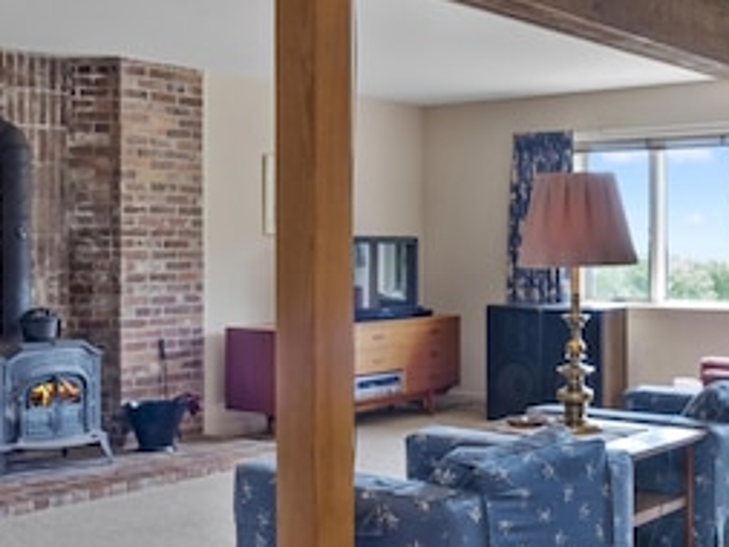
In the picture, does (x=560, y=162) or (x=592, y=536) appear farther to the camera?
(x=560, y=162)

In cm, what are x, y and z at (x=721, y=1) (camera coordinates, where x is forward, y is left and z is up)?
(504, -154, 118)

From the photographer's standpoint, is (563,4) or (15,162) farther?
(15,162)

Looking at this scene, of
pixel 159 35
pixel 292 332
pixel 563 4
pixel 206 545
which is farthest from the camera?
pixel 159 35

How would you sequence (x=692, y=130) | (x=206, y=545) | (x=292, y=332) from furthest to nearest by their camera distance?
(x=692, y=130) > (x=206, y=545) > (x=292, y=332)

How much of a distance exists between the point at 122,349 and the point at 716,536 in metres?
3.78

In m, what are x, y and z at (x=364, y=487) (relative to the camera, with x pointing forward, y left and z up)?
(3.32, 0.00, -0.60)

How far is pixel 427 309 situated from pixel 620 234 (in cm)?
453

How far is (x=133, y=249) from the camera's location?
693 cm

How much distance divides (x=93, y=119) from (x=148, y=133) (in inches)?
12.2

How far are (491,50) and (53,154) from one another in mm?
2535

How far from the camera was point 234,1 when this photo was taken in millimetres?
5309

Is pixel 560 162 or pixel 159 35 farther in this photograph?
pixel 560 162

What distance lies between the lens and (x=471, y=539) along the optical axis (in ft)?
10.2

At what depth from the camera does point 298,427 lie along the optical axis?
10.1 feet

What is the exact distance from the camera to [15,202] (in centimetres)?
630

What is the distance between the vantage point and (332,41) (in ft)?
10.2

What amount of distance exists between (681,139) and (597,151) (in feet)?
2.16

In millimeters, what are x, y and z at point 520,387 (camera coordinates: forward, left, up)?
(7853, -1040, -759)

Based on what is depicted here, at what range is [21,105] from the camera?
6.72 meters

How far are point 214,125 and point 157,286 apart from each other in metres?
1.10

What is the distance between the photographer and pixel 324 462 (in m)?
3.07

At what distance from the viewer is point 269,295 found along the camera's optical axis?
7.82 meters
